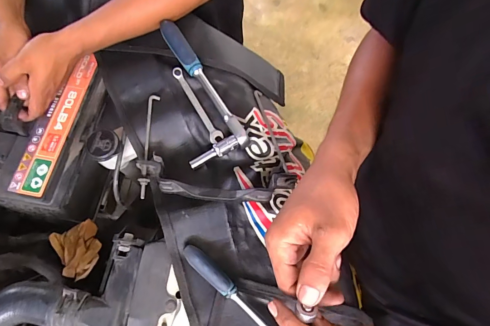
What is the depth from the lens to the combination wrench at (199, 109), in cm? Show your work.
Opposite edges: (172, 70), (218, 141)
Actual size across the line of sight ≈ 13.1 cm
Size in pixels = √((218 − 172)² + (141 − 70)²) = 85 px
Focal length ≈ 320 px
Depth = focal length × actual size ÷ size in pixels = 320 × 13.1 ÷ 85 = 49.3 cm
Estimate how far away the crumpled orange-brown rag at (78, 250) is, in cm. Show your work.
Opposite edges: (68, 230), (86, 277)
Actual size across the line of sight ≈ 8.0 cm
Size in pixels = √((86 − 68)² + (277 − 230)²) = 50 px
Depth = focal length × actual size ÷ size in pixels = 320 × 8.0 ÷ 50 = 51.2 cm
